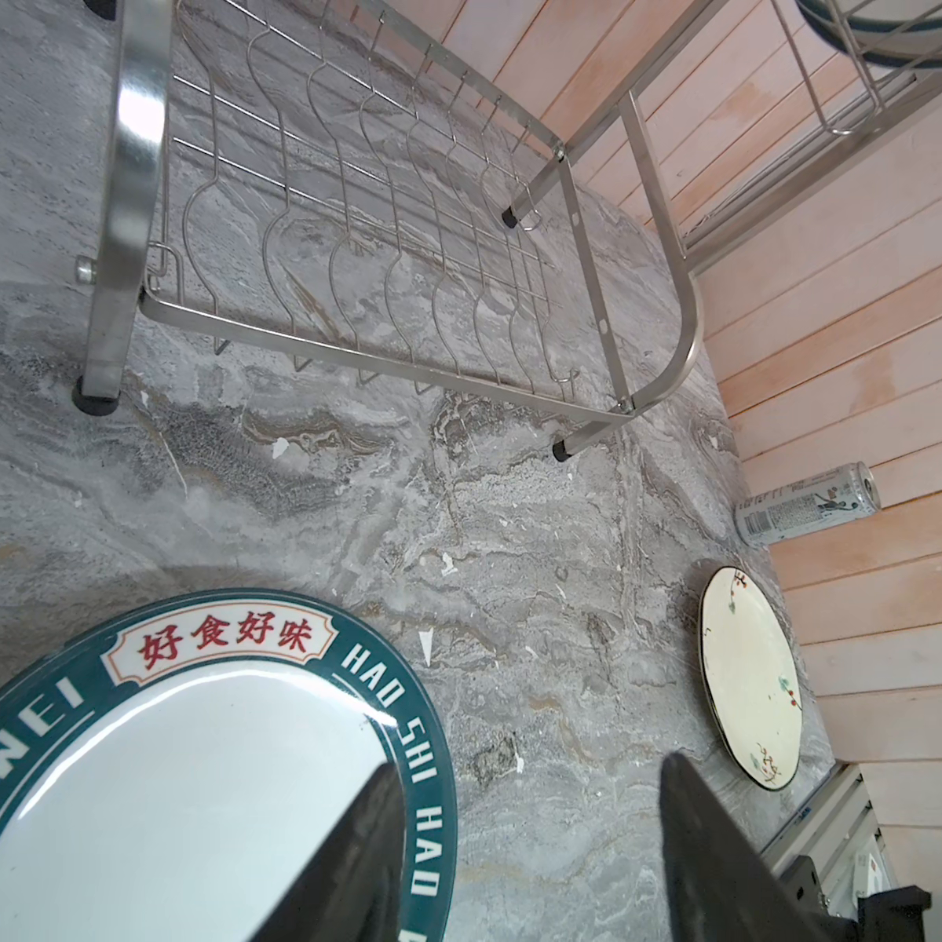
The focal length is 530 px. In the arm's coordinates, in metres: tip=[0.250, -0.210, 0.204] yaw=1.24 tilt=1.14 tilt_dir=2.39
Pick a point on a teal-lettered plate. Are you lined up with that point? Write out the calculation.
Teal-lettered plate: pixel (131, 802)
Spot straight below the gripper: (215, 800)
Error right in the image ~ -0.029 m
Error up in the image ~ -0.001 m
Image right, in the arm's axes = (cos(yaw), sin(yaw)) = (cos(1.24), sin(1.24)) = (0.325, 0.946)
Image up, in the arm's axes = (-sin(yaw), cos(yaw)) = (-0.946, 0.325)
Move = error right * image right + error up * image up = -0.029 * (0.325, 0.946) + (-0.001) * (-0.946, 0.325) = (-0.008, -0.028) m
New position = tip + move = (0.250, -0.210) + (-0.008, -0.028) = (0.242, -0.238) m
Length of the move = sqrt((-0.008)**2 + (-0.028)**2) = 0.029 m
Lined up (within 0.02 m)? 0.029 >= 0.02, so no
